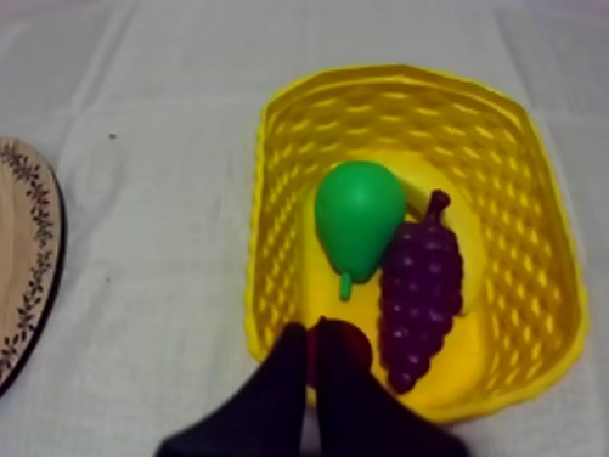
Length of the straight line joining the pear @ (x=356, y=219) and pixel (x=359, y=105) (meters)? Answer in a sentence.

Going straight from the pear @ (x=356, y=219) to pixel (x=359, y=105) covers 0.082 metres.

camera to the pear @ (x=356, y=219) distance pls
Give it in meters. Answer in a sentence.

The pear @ (x=356, y=219) appears at a camera distance of 0.305 metres.

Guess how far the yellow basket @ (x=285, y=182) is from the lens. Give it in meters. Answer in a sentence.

The camera depth at the yellow basket @ (x=285, y=182) is 0.316 metres.

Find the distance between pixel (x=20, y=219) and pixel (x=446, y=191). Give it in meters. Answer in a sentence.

Between pixel (x=20, y=219) and pixel (x=446, y=191), the distance is 0.360 metres.

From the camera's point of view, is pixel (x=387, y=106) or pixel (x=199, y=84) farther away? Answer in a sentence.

As for pixel (x=199, y=84) and pixel (x=387, y=106), the farther away is pixel (x=199, y=84).

